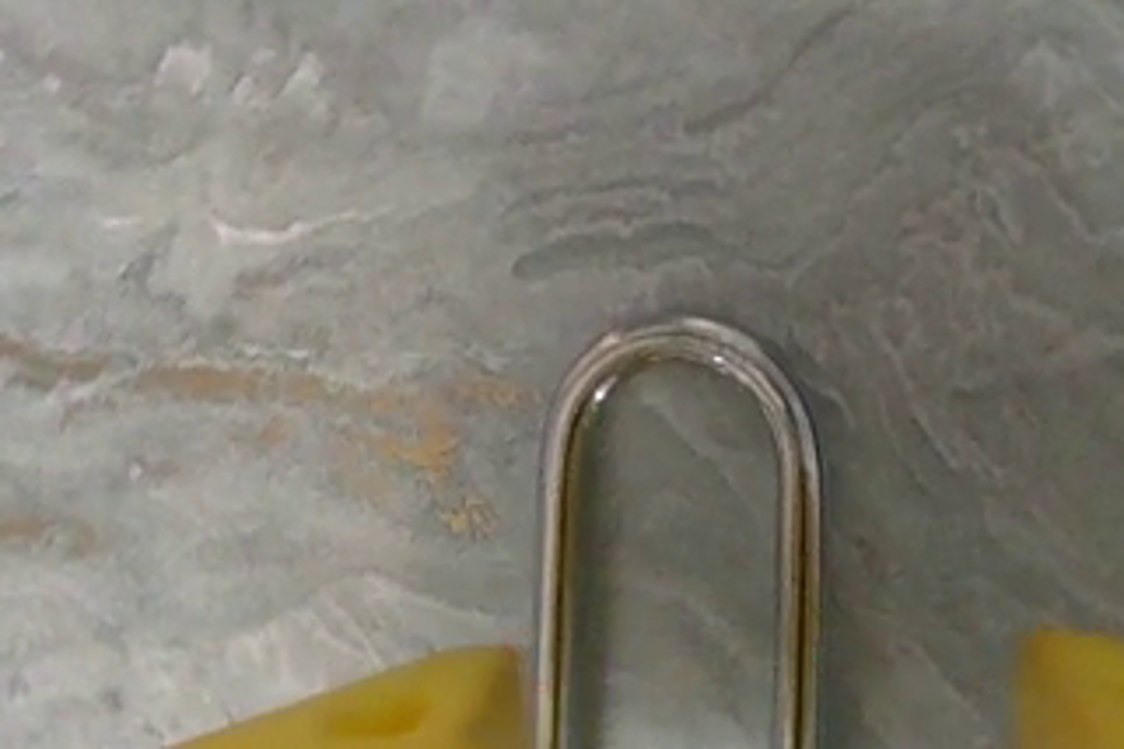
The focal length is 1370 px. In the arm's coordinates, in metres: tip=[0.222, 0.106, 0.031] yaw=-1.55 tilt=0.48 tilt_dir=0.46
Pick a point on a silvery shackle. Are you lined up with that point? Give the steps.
Silvery shackle: pixel (677, 348)
Spot straight below the gripper: (826, 615)
Offset right in the picture ≈ -0.012 m
Offset up in the picture ≈ 0.022 m
Picture right, in the arm's axes = (cos(yaw), sin(yaw)) = (cos(-1.55), sin(-1.55)) = (0.021, -1.000)
Picture up, in the arm's axes = (-sin(yaw), cos(yaw)) = (1.000, 0.021)
Move = offset right * picture right + offset up * picture up = -0.012 * (0.021, -1.000) + 0.022 * (1.000, 0.021) = (0.022, 0.012) m
Goal = tip + move = (0.222, 0.106) + (0.022, 0.012) = (0.244, 0.118) m
Distance to move = sqrt(0.022^2 + 0.012^2) = 0.025 m
Lined up (within 0.02 m)? 0.025 >= 0.02, so no
